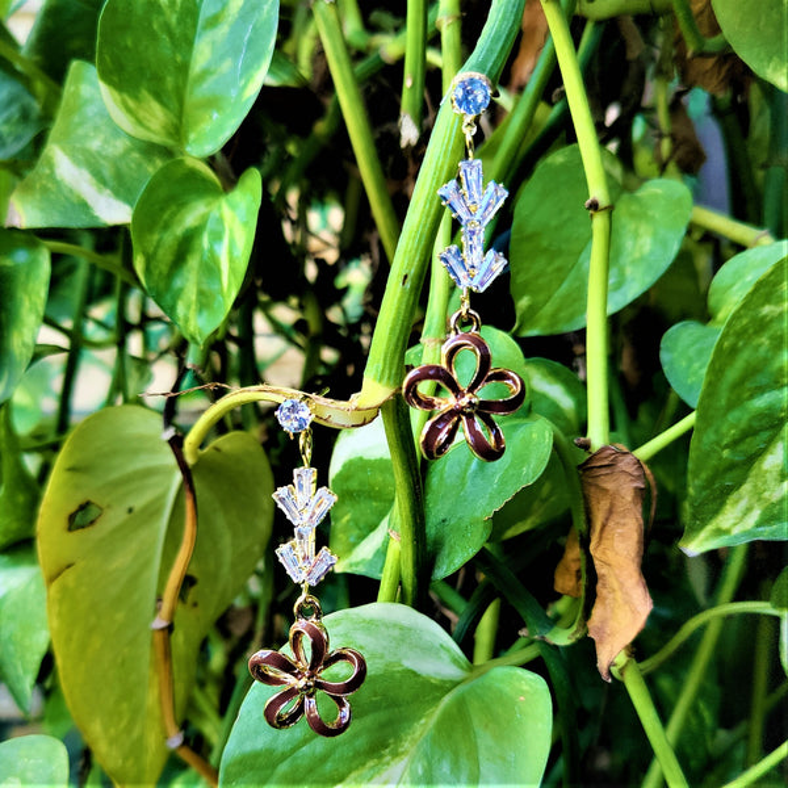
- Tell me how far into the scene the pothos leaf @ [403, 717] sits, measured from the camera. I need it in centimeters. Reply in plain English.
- From the lens, the pothos leaf @ [403, 717] is about 21.3cm away.
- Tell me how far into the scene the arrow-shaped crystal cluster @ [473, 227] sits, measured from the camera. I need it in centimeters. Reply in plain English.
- From the lens, the arrow-shaped crystal cluster @ [473, 227] is about 19.2cm away.
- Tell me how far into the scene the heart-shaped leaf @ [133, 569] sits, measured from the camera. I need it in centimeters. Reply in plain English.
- From the lens, the heart-shaped leaf @ [133, 569] is about 25.5cm away.
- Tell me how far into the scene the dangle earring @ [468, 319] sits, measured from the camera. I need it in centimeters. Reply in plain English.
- From the lens, the dangle earring @ [468, 319] is about 20.2cm away.
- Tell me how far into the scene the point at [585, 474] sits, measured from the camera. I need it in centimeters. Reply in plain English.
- From the lens, the point at [585, 474] is about 21.3cm away.
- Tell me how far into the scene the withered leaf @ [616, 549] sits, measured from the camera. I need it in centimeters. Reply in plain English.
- From the lens, the withered leaf @ [616, 549] is about 20.9cm away.
